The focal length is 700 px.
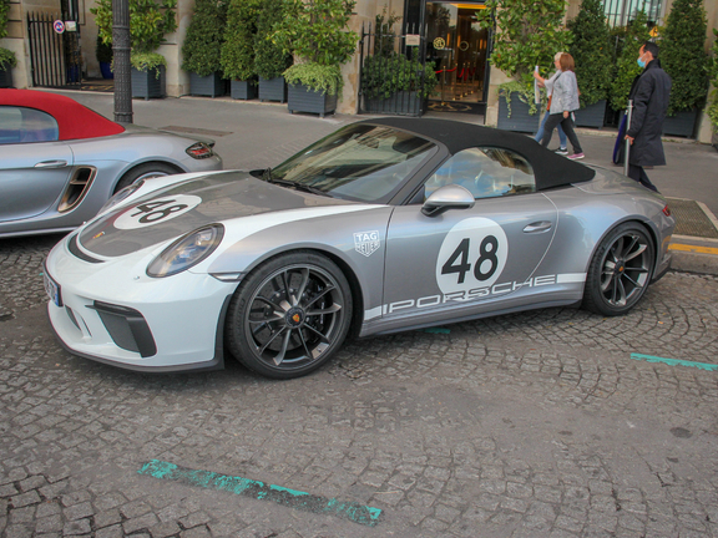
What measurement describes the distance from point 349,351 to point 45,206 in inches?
119

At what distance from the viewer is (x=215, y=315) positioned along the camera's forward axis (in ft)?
11.4

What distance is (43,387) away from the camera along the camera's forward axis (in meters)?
3.60

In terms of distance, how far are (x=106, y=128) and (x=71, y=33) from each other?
1467 cm

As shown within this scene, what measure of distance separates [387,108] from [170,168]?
9.21m

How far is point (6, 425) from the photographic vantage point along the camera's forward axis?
3.23m

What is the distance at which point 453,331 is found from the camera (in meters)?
4.63

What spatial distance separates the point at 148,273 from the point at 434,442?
5.29ft

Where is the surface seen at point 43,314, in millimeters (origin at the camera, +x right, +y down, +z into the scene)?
(-2056, 296, 4558)

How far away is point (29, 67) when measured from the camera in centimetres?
1698

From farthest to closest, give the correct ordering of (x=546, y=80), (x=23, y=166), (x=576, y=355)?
(x=546, y=80)
(x=23, y=166)
(x=576, y=355)

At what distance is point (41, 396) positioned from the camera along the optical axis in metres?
3.51

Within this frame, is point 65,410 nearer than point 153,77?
Yes

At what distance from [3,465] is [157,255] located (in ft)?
3.86

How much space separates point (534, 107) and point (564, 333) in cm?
913

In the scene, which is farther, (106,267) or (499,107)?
(499,107)

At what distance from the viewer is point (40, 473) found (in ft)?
9.46

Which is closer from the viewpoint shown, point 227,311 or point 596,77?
point 227,311

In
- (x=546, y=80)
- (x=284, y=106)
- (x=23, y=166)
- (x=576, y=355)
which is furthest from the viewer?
(x=284, y=106)

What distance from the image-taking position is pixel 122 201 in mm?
4602

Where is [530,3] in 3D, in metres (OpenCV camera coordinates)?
(3.05, -4.73, 12.34)

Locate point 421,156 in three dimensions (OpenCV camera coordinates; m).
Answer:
(0.39, -0.70, 4.31)

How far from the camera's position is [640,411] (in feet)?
11.9
